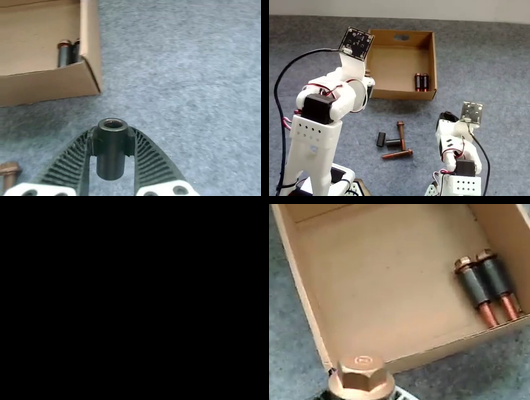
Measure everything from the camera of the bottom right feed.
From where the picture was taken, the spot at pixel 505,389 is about 29.4 centimetres away.
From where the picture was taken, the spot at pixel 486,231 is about 33.6 centimetres away.
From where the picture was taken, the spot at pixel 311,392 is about 29.2 centimetres away.
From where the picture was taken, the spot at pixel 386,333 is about 31.1 centimetres away.
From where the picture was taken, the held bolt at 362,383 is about 10.7 centimetres away.
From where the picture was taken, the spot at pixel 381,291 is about 32.4 centimetres away.
